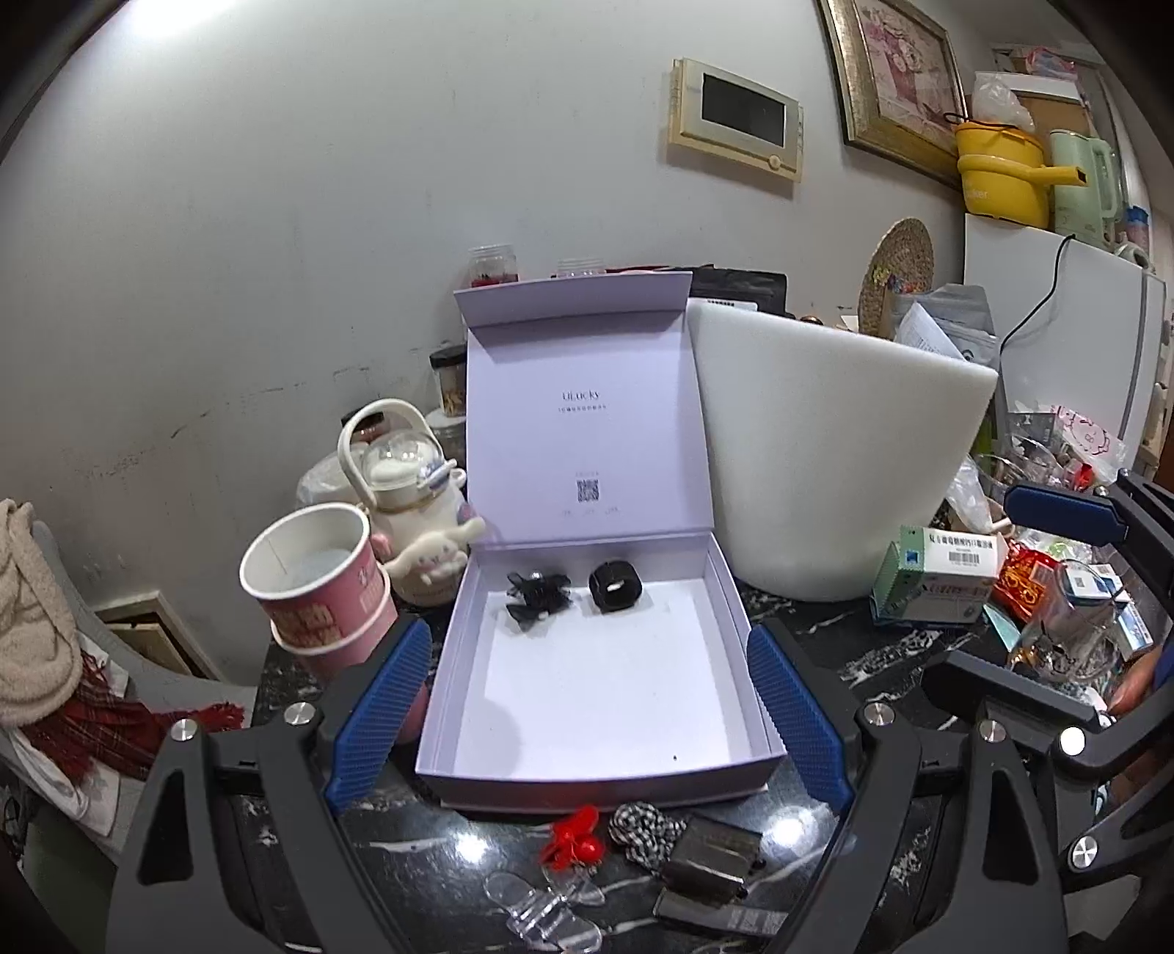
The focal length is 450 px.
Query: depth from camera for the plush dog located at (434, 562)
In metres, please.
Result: 0.363 m
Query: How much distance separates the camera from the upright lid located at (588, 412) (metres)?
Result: 0.413 m
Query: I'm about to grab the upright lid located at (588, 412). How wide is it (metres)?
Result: 0.222 m
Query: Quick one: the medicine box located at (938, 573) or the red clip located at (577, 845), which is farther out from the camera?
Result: the medicine box
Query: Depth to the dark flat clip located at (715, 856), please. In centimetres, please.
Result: 17.1 cm
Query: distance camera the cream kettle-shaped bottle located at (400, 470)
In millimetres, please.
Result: 351 mm
